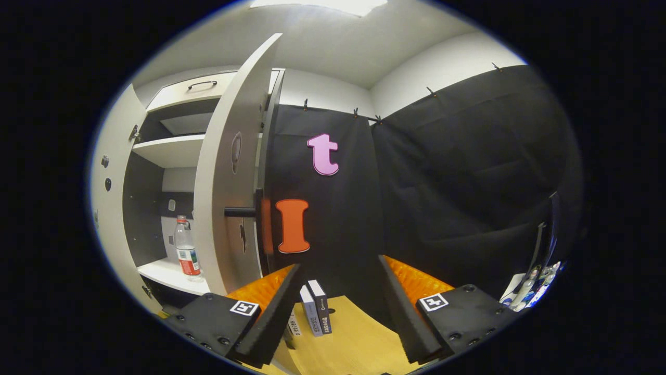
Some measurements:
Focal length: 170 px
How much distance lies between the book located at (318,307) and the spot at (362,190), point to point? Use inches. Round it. ~30 in
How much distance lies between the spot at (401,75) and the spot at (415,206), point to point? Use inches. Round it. ~63 in
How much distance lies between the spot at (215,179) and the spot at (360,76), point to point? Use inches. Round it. ~90 in
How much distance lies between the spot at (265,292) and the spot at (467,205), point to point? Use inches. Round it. ~33 in
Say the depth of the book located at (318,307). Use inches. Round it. ~18 in
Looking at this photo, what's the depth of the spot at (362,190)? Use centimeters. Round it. ~99 cm
